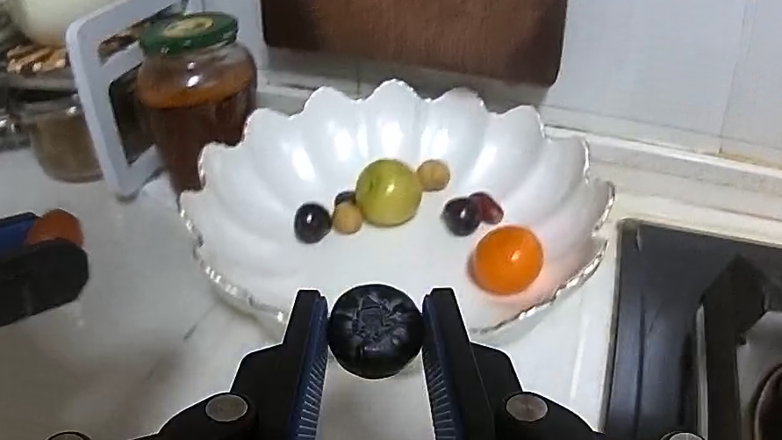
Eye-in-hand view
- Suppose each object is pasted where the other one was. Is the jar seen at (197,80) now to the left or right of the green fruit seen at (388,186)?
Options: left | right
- right
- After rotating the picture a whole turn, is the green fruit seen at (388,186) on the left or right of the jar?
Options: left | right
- right
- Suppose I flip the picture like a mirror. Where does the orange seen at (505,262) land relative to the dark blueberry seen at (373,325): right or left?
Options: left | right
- left
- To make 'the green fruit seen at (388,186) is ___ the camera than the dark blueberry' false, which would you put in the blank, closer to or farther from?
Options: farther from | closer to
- closer to
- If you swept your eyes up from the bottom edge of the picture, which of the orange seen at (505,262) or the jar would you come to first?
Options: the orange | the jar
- the orange
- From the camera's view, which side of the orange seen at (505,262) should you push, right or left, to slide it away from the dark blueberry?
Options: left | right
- left
